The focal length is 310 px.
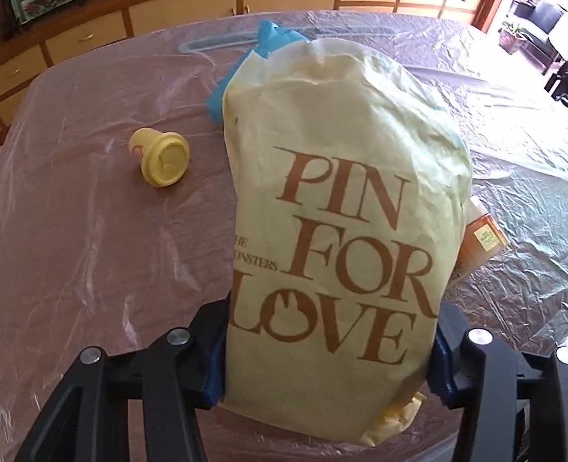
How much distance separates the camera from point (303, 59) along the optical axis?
9.0 cm

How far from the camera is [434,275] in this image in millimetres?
74

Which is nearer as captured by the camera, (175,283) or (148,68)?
(175,283)

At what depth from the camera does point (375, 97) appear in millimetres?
79

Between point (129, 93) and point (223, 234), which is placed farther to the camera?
point (129, 93)

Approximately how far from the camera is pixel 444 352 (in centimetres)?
7.0

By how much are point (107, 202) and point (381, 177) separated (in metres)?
0.190

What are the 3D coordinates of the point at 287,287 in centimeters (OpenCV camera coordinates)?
(0.1, 1.4, 7.5)

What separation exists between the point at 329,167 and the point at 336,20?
36.3 cm

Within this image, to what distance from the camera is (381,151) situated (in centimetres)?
7.6

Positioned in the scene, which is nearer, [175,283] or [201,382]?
[201,382]

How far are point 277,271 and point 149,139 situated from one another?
0.155 metres

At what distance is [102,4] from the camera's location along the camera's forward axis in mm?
1054

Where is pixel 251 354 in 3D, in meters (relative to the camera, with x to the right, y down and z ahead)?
(-0.009, 0.032, 0.077)

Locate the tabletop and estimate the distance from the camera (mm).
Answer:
[76, 226], 184 mm

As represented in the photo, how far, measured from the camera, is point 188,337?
0.260 feet

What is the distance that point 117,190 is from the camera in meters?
0.199

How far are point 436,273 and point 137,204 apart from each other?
184mm
